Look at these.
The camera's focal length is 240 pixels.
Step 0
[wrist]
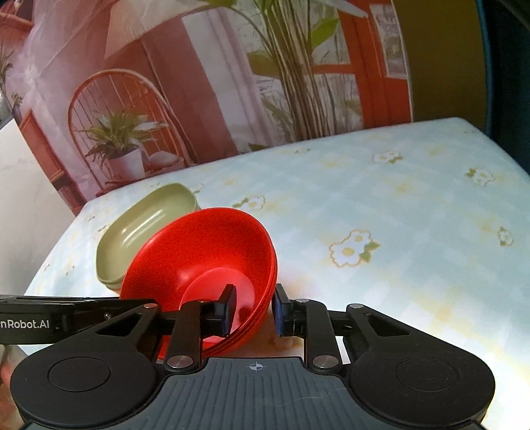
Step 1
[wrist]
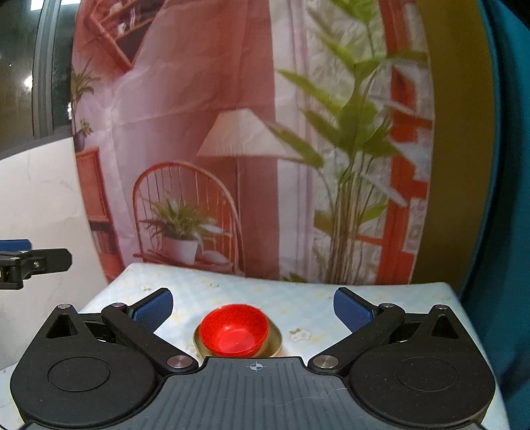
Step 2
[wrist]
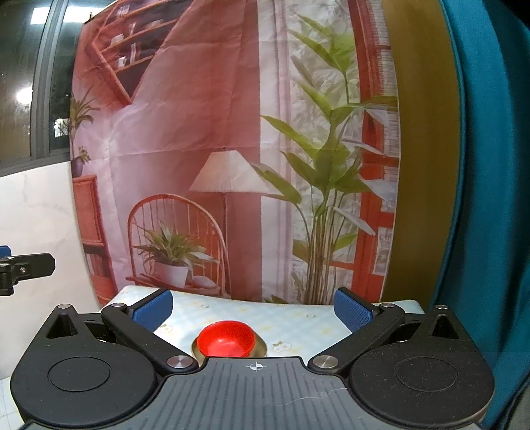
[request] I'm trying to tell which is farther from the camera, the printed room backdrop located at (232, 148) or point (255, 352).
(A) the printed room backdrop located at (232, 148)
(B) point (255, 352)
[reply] A
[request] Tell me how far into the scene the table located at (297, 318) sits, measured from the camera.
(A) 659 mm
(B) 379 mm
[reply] A
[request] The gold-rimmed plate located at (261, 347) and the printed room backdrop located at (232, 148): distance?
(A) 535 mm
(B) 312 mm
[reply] A
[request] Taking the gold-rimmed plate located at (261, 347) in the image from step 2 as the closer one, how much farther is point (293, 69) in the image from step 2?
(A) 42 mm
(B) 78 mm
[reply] B
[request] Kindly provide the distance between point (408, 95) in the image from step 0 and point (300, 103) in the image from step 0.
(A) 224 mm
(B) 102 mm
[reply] A
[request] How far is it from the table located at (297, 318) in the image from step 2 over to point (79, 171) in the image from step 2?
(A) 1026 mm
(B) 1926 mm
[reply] A
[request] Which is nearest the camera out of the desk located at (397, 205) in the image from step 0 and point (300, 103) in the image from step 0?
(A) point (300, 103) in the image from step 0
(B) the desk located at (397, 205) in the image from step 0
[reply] B
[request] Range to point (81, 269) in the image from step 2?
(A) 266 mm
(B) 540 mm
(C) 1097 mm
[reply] C
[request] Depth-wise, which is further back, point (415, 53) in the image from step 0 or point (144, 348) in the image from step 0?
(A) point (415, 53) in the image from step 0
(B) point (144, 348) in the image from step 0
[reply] A
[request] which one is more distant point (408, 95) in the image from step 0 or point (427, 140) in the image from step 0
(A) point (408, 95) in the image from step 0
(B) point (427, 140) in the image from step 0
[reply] A
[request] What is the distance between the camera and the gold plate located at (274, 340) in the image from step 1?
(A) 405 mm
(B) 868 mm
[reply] A
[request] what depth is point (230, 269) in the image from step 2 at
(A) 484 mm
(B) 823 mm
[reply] B
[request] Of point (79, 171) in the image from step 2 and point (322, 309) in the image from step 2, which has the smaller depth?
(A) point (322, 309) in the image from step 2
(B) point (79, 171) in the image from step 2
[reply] A
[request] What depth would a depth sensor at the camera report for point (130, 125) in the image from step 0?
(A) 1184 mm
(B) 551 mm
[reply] B
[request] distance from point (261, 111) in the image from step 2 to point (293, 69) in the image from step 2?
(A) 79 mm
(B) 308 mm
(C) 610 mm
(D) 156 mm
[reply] D
